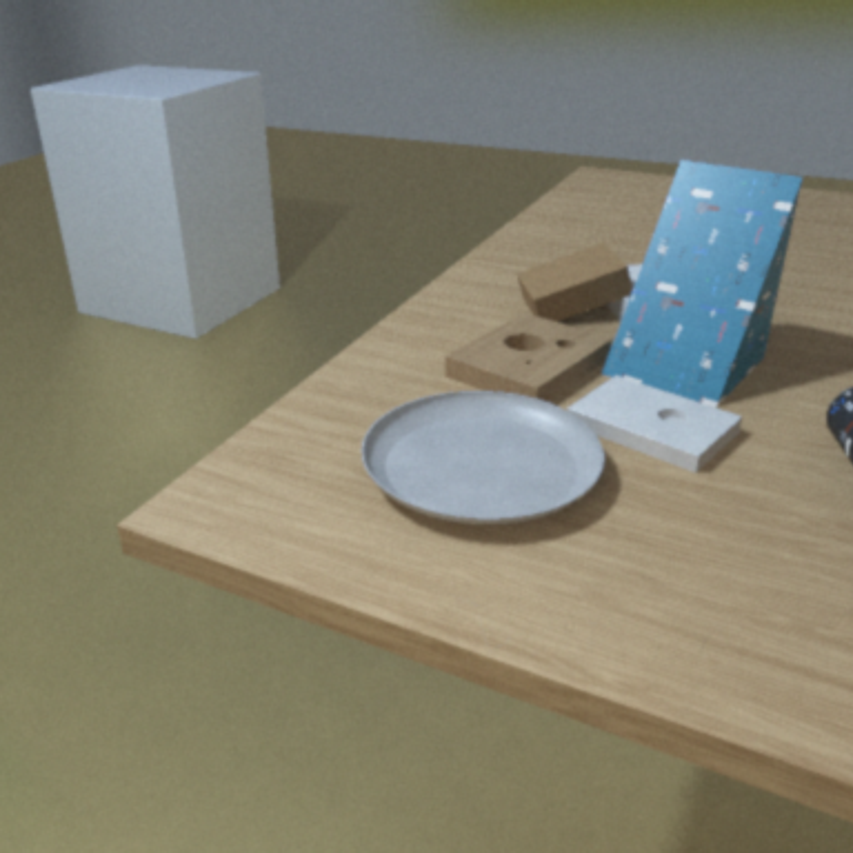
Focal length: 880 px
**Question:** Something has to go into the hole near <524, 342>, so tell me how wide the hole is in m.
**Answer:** 0.040 metres

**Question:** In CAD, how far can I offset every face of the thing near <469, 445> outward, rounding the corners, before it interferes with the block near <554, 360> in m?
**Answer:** 0.018 metres

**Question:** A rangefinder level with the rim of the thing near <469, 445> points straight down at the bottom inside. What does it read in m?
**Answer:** 0.016 metres

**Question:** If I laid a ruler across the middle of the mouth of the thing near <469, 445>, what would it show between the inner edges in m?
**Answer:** 0.186 metres

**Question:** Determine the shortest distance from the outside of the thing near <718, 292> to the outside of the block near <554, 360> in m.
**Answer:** 0.008 metres

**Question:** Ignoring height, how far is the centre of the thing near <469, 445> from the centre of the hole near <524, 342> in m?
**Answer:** 0.199 metres

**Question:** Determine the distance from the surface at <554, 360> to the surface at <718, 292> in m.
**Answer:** 0.158 metres

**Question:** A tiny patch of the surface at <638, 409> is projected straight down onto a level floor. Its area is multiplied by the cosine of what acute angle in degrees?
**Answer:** 0 degrees

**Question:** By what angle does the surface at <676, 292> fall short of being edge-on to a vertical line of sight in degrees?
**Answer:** 35 degrees

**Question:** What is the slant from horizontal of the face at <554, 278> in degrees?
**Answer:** 17 degrees

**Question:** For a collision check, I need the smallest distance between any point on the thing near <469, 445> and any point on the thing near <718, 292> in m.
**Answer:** 0.116 metres

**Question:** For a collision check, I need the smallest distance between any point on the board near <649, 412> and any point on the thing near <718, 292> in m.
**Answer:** 0.023 metres

